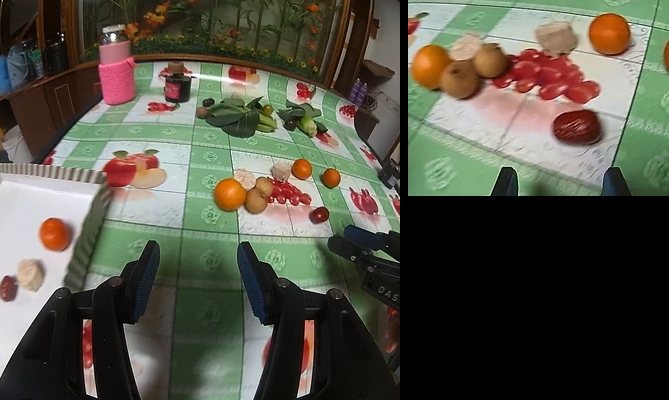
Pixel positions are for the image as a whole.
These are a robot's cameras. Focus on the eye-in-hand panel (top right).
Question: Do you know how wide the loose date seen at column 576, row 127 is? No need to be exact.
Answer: 2cm

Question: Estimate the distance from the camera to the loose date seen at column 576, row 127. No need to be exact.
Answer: 15cm

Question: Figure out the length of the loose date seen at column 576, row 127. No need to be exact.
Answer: 3cm

